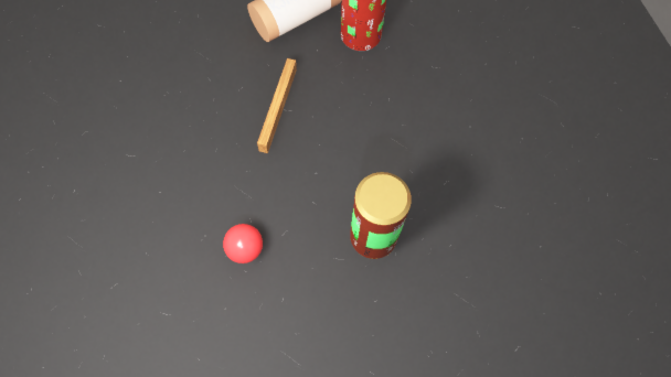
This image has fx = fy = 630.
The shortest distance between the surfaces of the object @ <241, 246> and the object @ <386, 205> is 10 centimetres.
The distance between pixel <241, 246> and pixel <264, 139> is 14 centimetres.
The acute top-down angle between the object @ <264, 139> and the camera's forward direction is 13 degrees.
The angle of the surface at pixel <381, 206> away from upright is 90 degrees.
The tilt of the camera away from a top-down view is 21 degrees.
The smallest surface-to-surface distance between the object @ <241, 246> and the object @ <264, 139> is 10 centimetres.
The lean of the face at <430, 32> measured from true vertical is 90 degrees.
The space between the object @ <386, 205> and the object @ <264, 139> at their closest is 13 centimetres.
